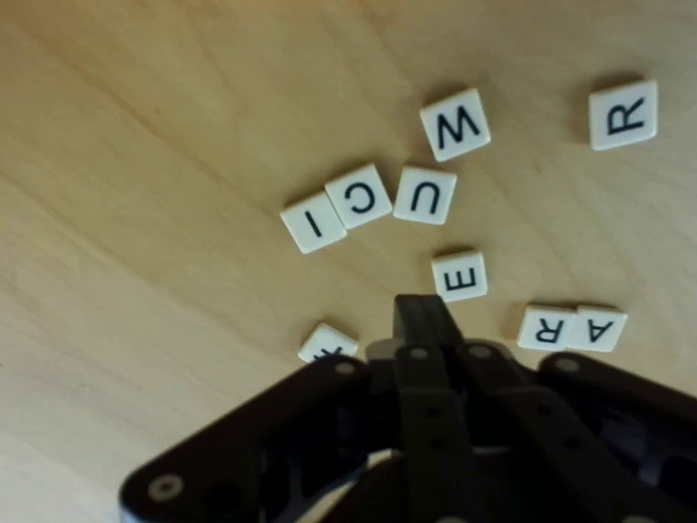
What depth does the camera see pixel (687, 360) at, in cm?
22.0cm

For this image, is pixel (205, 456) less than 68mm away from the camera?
No

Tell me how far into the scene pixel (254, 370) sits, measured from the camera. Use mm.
226mm

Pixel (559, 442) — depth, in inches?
3.6in

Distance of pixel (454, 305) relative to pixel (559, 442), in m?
0.120m

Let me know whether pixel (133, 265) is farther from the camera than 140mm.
Yes

